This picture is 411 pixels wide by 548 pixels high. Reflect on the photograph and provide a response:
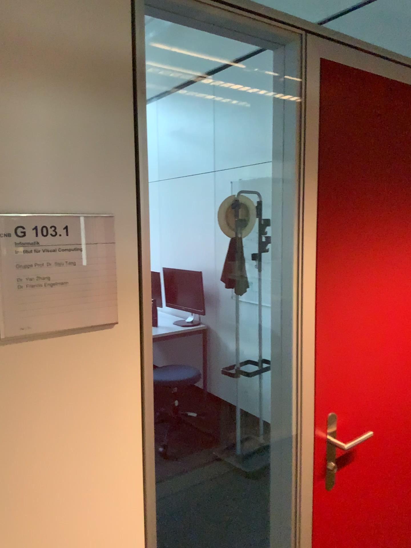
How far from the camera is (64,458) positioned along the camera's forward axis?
33.7 inches

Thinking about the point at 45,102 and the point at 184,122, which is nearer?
the point at 45,102

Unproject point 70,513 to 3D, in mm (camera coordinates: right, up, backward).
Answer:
(-257, -472, -873)

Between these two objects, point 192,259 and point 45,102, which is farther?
point 192,259

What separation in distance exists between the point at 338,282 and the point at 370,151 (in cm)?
39

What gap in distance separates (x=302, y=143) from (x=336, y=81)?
213 millimetres

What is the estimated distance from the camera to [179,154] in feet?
15.0

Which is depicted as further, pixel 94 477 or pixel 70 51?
pixel 94 477

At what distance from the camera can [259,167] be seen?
141 inches

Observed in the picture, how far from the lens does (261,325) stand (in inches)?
146

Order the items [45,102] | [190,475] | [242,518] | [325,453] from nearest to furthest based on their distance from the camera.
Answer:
[45,102], [325,453], [242,518], [190,475]

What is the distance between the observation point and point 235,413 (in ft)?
13.1

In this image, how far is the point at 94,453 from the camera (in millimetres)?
892

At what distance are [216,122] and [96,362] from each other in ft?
11.5

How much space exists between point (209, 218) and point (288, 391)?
311 centimetres

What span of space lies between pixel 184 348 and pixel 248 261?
1.60 metres

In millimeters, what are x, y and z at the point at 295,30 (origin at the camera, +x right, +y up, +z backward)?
(226, 592, -1131)

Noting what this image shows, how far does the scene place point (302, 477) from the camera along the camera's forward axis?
1.27 m

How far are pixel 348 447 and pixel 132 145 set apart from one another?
1.08 meters

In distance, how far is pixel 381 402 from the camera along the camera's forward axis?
1.44 meters

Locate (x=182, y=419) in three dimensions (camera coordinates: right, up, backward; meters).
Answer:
(-0.14, -0.97, -2.90)

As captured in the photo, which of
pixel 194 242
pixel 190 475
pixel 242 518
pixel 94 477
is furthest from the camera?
pixel 194 242

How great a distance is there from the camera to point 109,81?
2.79 ft
